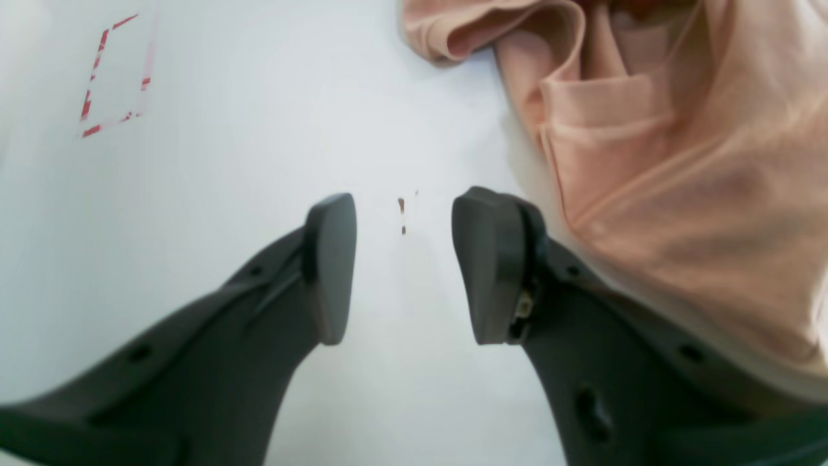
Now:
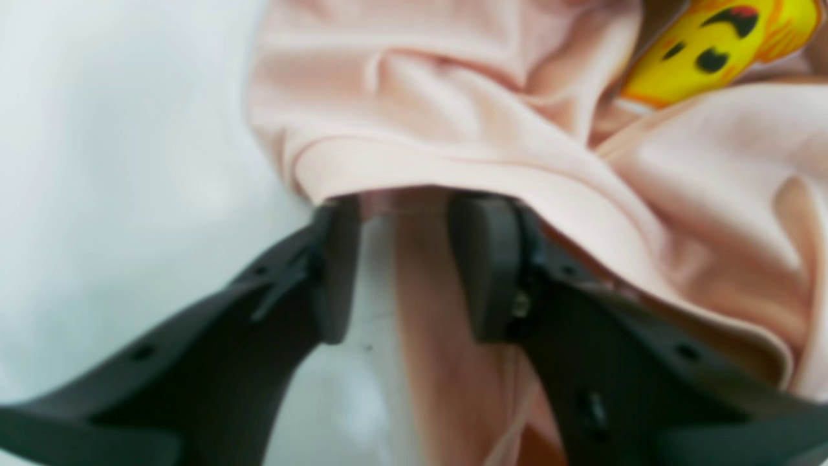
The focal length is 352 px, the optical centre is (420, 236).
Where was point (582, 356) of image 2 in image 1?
on the gripper
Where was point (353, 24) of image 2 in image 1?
out of view
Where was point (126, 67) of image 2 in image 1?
[340, 29]
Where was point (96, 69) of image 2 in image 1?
[328, 34]
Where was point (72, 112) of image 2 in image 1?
[322, 53]
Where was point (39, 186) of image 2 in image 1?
[313, 83]
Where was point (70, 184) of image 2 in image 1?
[325, 79]
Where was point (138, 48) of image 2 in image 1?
[344, 20]
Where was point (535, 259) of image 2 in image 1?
on the gripper
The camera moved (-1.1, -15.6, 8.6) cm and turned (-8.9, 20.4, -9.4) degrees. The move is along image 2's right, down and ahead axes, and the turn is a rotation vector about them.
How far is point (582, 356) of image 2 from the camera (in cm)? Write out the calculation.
Same point in image 1: it moves with the camera, so can't triangulate
Estimated depth ≈ 7.3 cm
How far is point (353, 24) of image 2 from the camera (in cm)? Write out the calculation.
Same point in image 1: out of view, so can't triangulate
Estimated depth ≈ 13.0 cm
